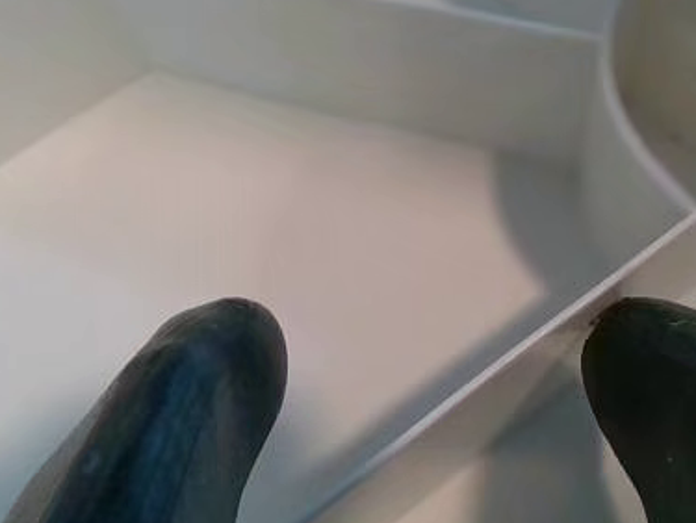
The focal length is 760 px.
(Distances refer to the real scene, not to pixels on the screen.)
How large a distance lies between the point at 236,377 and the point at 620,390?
0.151ft

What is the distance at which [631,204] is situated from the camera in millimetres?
112

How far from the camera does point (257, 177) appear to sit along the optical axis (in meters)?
0.157

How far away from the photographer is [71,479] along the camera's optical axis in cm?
6.2

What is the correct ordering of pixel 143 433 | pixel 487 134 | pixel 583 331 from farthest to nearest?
1. pixel 487 134
2. pixel 583 331
3. pixel 143 433

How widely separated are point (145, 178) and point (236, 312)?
0.081 metres

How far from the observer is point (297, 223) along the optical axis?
0.485ft

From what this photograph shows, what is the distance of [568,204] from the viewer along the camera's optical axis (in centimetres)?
13.3

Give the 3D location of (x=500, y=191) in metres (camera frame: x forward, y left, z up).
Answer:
(0.139, -0.028, 0.013)

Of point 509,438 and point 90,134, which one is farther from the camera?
point 90,134

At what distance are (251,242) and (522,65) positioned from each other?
60mm

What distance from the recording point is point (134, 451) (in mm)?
64

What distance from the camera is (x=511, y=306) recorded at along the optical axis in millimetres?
127

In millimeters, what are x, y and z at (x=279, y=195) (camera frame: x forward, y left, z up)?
(153, 14, 13)

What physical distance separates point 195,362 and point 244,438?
0.46 inches

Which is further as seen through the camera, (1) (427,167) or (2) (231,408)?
(1) (427,167)

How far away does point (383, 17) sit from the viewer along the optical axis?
13.8 centimetres

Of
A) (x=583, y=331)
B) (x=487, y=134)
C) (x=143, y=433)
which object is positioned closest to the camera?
(x=143, y=433)

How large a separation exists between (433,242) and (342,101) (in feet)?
0.126

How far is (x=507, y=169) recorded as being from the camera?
14.0 cm

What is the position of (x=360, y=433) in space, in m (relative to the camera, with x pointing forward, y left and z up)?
(0.117, -0.002, -0.027)

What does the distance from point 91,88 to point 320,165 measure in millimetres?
60

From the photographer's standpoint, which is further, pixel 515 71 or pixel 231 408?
pixel 515 71
